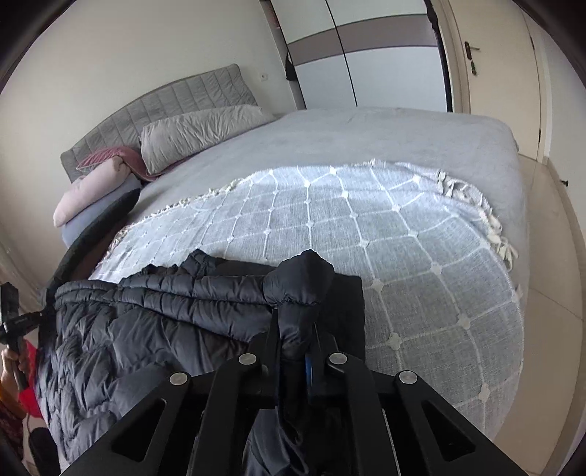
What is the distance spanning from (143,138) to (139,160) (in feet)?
0.470

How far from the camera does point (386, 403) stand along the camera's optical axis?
6.2cm

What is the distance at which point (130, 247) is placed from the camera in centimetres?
52.4

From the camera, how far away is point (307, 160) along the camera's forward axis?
1.893 ft

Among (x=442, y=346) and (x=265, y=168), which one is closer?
(x=442, y=346)

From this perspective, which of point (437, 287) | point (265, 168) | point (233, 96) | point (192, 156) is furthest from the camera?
point (233, 96)

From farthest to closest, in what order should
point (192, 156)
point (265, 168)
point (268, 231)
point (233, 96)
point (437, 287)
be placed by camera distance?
point (233, 96), point (192, 156), point (265, 168), point (268, 231), point (437, 287)

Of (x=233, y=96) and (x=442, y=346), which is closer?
(x=442, y=346)

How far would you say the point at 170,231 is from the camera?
0.498 meters

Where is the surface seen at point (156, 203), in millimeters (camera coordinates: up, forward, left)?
(206, 734, 524)

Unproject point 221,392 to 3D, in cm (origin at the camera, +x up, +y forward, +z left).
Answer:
(-4.1, 5.7, 2.2)

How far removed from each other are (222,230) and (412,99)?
182.6 cm

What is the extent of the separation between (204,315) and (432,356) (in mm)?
202

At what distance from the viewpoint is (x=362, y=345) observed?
0.172m

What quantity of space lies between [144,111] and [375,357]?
2024 mm

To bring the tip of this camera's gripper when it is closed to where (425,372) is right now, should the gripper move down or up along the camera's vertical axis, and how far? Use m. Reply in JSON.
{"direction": "down", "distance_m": 0.055}

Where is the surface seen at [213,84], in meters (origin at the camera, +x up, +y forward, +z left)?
(1.490, 1.440, 0.689)

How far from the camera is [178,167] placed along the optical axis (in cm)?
112.7

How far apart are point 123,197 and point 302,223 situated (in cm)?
79.1

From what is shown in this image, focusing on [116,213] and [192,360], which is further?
[116,213]

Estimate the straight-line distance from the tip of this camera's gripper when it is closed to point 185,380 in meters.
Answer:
0.077

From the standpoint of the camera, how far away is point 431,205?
0.932 feet

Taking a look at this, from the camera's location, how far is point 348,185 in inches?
15.91

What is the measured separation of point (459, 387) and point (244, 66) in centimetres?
252.3

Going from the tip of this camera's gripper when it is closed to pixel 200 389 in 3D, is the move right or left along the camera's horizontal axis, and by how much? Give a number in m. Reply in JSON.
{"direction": "left", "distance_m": 0.033}

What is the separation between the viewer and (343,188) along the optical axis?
40.6 centimetres

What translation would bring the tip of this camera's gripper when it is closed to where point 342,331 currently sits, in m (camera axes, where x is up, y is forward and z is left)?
(-0.026, 0.049, -0.040)
